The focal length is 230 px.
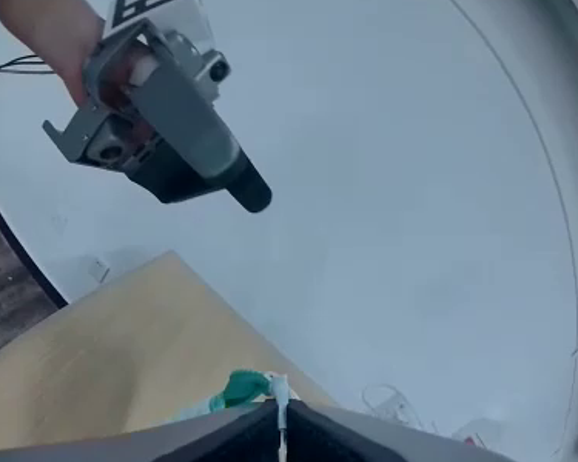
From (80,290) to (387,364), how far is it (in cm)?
136.9

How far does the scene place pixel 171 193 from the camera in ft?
0.625

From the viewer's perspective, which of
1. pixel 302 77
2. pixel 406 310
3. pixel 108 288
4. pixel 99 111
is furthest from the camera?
pixel 406 310

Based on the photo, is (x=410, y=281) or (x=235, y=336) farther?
(x=410, y=281)

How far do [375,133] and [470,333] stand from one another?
926 millimetres

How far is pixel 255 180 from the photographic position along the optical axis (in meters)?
0.164

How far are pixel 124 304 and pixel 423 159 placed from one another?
921 millimetres

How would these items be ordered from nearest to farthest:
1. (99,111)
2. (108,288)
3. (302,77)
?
1. (99,111)
2. (108,288)
3. (302,77)

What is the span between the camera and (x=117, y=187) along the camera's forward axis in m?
0.736

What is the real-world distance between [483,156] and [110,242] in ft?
4.652

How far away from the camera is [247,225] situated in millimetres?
762

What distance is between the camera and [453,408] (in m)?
0.885

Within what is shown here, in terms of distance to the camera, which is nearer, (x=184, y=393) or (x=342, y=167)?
(x=184, y=393)

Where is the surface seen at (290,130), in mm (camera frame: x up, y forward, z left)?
(315, 725, -5)

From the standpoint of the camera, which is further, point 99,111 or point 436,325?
point 436,325

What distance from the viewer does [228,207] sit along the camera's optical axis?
2.472 ft

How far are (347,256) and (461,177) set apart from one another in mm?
509

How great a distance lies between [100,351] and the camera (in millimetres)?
250

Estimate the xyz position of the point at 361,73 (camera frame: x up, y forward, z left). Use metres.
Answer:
(0.518, 0.702, -0.229)

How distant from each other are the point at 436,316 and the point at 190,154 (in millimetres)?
1016

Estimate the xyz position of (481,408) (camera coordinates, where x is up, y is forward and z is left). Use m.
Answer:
(-0.986, 0.894, -1.189)

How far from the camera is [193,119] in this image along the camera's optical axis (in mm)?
128

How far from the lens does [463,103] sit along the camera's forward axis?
27.96 inches
